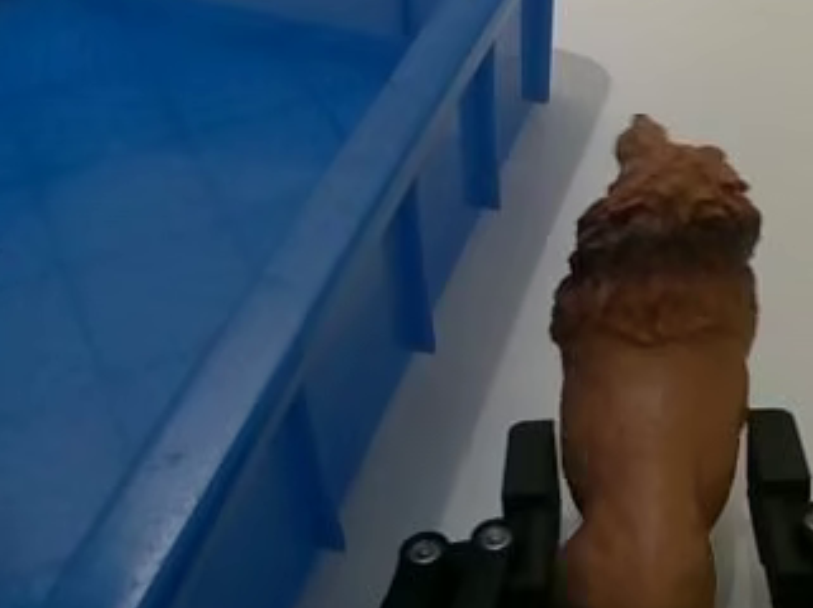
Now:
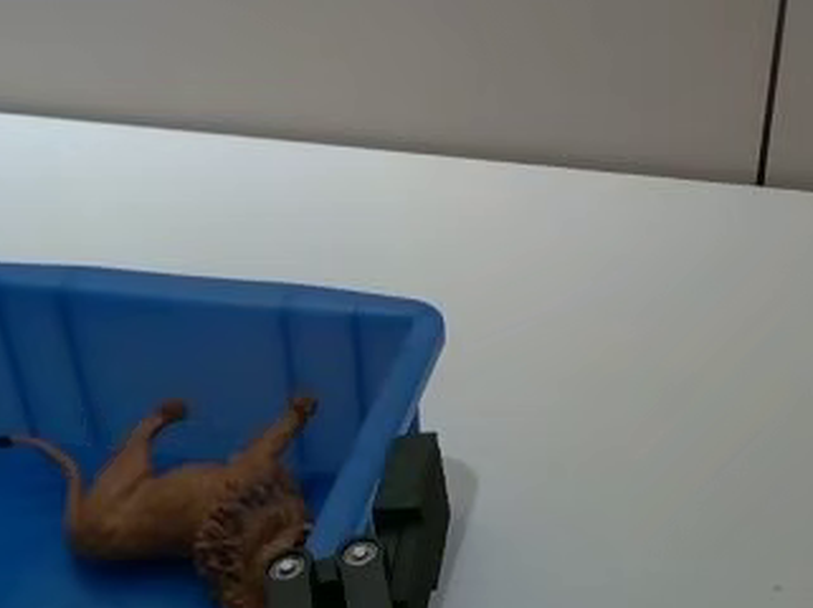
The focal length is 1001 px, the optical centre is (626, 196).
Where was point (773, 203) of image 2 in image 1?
out of view
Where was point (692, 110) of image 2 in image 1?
out of view
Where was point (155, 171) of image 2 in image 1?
out of view
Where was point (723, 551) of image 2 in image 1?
out of view
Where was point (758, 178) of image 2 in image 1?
out of view
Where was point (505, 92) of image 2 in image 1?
out of view
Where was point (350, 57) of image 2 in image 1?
out of view
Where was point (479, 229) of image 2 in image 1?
out of view
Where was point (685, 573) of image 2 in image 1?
out of view
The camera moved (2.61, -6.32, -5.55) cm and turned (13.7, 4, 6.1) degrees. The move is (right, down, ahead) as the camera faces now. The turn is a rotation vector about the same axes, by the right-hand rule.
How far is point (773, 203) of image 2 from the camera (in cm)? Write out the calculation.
Match in image 1: out of view, so can't triangulate
Depth by eye ≈ 55.2 cm
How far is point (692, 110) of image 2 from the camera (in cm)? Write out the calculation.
Match in image 1: out of view, so can't triangulate
Depth by eye ≈ 56.1 cm
